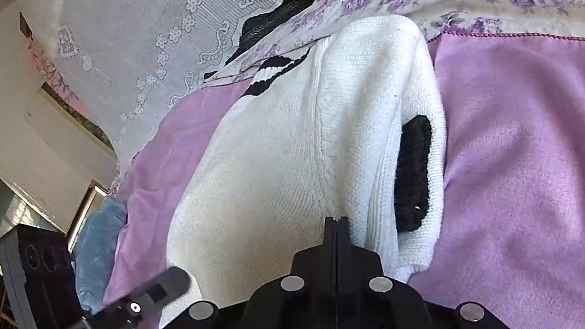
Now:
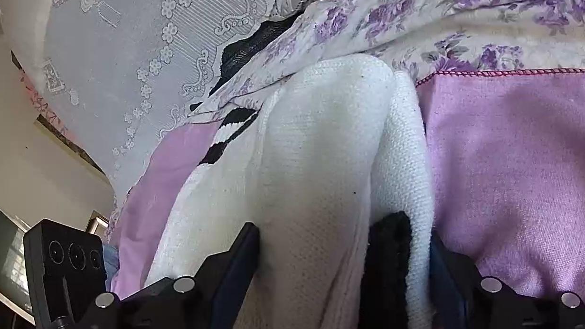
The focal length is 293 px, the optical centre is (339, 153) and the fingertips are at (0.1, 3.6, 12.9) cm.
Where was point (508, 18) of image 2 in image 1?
[493, 0]
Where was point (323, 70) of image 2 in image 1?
[367, 24]
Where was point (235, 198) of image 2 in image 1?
[289, 114]
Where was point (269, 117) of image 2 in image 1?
[324, 55]
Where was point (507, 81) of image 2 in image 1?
[491, 40]
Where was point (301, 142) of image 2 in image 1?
[353, 73]
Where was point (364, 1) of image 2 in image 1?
out of view
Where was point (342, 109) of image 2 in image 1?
[385, 50]
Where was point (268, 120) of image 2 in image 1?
[323, 57]
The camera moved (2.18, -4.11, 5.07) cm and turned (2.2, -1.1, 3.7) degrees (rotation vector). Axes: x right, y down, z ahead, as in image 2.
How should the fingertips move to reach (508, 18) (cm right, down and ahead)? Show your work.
Match in image 1: (493, 0)
Lens distortion: too large to triangulate
Estimated depth ≈ 11.2 cm
Right of the camera ≈ 8.1 cm
Down from the camera ≈ -6.5 cm
From the fingertips = (right, down, depth) - fingertips = (8.1, -6.5, 11.2) - (0.1, 3.6, 12.9) = (8.0, -10.1, -1.7) cm
Would closing now pinch that exact spot? no
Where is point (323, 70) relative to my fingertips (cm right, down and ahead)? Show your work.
Match in image 1: (367, 24)
Lens distortion: too large to triangulate
Estimated depth ≈ 13.1 cm
Right of the camera = (x - centre x) · depth / focal length = (323 - 339) · 13.1 / 293 = -0.7 cm
Down from the camera = (y - centre y) · depth / focal length = (70 - 153) · 13.1 / 293 = -3.7 cm
From the fingertips = (right, down, depth) - fingertips = (-0.7, -3.7, 13.1) - (0.1, 3.6, 12.9) = (-0.8, -7.3, 0.2) cm
Would closing now pinch that exact spot? no
